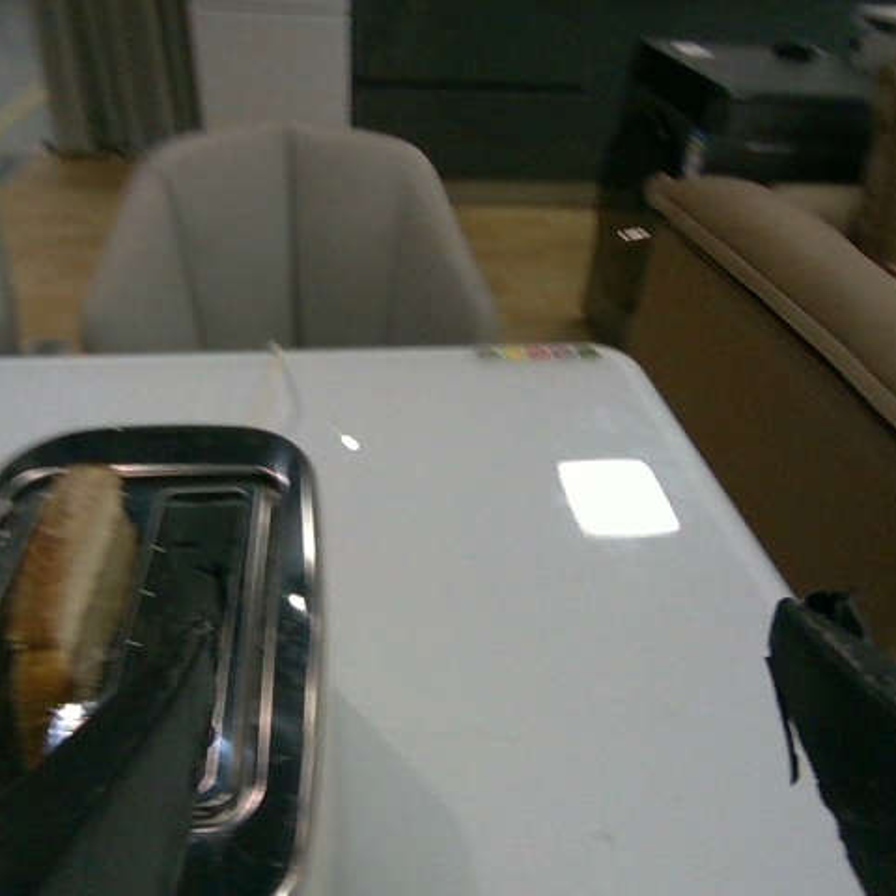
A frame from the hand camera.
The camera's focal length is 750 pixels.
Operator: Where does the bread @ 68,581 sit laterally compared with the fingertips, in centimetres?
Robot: Probably 12.4 cm to the left.
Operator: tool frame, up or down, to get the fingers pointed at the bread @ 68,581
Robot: The gripper should go down.
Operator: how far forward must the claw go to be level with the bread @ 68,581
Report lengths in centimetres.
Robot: Roughly 12.3 cm.
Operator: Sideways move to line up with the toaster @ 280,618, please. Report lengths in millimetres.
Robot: Roughly 54 mm to the left.
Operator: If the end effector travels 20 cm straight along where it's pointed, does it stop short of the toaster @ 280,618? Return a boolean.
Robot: False
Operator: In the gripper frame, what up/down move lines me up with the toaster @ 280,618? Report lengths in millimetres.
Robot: Shift 122 mm down.
